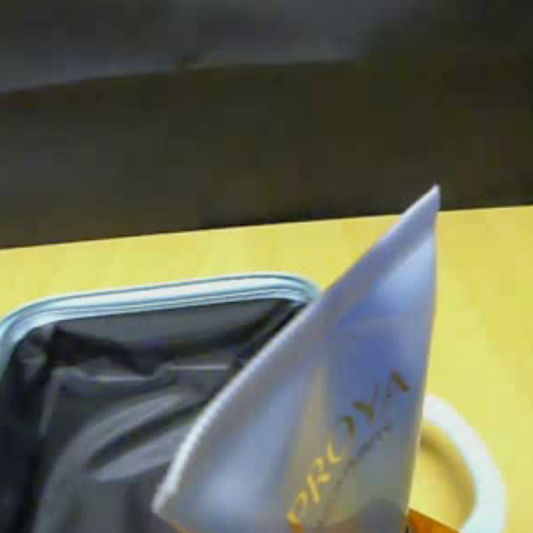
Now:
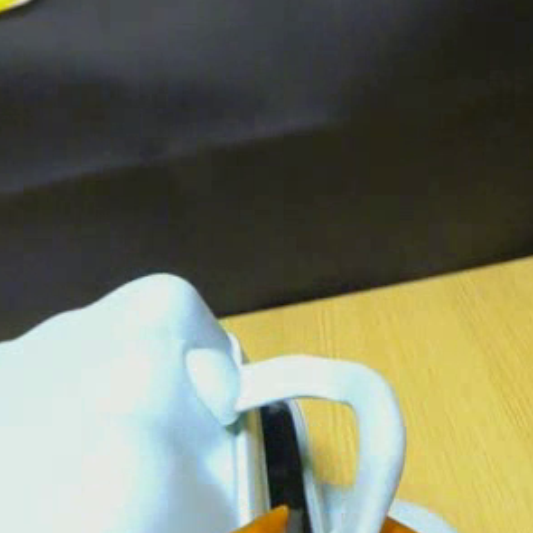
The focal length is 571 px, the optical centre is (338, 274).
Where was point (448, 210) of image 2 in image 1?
[436, 156]
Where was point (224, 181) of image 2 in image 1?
[243, 101]
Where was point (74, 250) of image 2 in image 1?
[87, 150]
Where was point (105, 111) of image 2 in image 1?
[147, 22]
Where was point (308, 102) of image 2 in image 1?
[332, 40]
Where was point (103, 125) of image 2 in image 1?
[142, 35]
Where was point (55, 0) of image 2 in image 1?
out of view
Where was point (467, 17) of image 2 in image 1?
out of view
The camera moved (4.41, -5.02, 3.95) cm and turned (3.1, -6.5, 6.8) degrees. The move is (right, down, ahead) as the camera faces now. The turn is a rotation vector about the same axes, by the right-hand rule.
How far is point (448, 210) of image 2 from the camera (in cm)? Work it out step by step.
Match in image 1: (436, 156)
Lens distortion: too large to triangulate
Estimated depth ≈ 48.0 cm
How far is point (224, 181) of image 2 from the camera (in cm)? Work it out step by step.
Match in image 1: (243, 101)
Lens distortion: too large to triangulate
Estimated depth ≈ 43.4 cm
